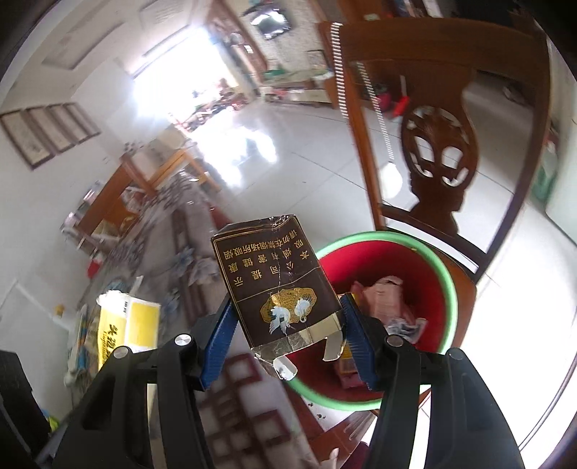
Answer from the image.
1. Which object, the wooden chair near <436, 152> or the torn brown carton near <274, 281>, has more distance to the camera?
the wooden chair
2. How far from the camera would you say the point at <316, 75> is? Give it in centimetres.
201cm
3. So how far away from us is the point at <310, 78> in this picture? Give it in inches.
80in
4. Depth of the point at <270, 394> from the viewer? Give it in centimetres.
19cm
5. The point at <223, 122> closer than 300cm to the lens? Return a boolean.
false
